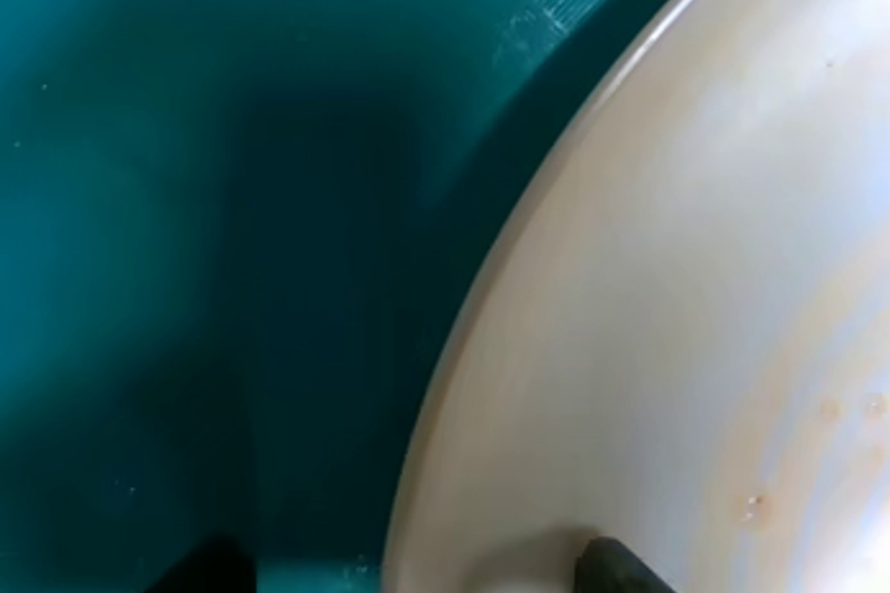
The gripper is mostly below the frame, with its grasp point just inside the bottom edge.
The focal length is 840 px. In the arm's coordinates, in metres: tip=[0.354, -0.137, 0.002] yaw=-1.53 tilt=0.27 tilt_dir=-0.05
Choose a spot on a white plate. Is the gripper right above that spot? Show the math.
White plate: pixel (839, 347)
Where the gripper would land: (406, 570)
Error right in the picture ≈ 0.049 m
Error up in the picture ≈ 0.026 m
Picture right, in the arm's axes = (cos(yaw), sin(yaw)) = (cos(-1.53), sin(-1.53)) = (0.041, -0.999)
Picture up, in the arm's axes = (-sin(yaw), cos(yaw)) = (0.999, 0.041)
Move = error right × picture right + error up × picture up = 0.049 × (0.041, -0.999) + 0.026 × (0.999, 0.041) = (0.028, -0.048) m
New position = tip + move = (0.354, -0.137) + (0.028, -0.048) = (0.382, -0.185) m
Length of the move = √(0.028² + (-0.048)²) = 0.056 m
Lined up (within 0.02 m)? 0.056 ≥ 0.02, so no
